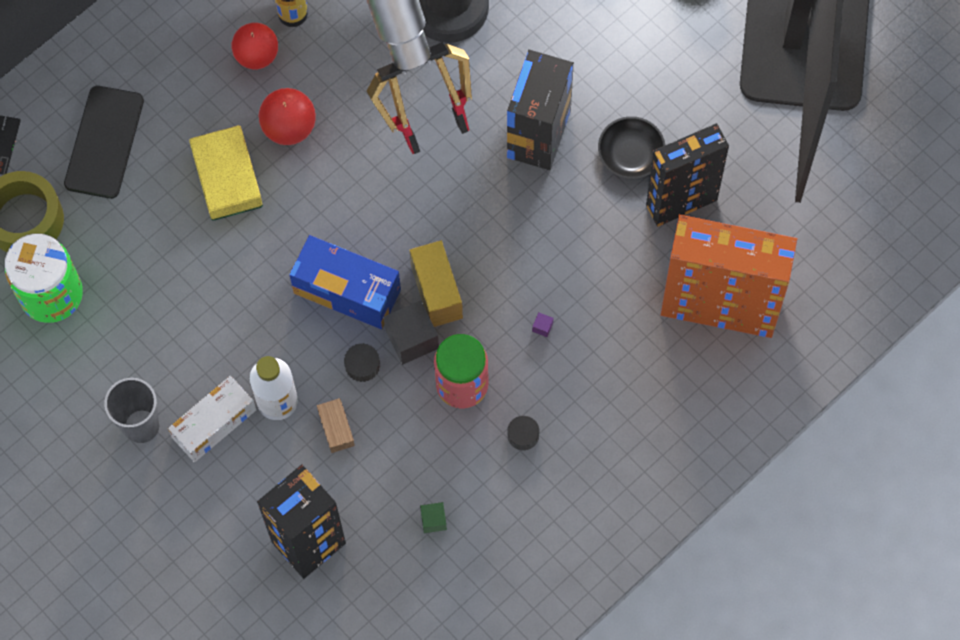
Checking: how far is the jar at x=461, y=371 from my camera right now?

10.5 ft

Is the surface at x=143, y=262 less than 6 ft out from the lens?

No

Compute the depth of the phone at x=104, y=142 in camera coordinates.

11.3 ft

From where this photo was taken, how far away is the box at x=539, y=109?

10.8 ft

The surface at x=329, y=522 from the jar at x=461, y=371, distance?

0.9 ft

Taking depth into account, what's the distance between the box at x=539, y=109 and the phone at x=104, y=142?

2.0 ft

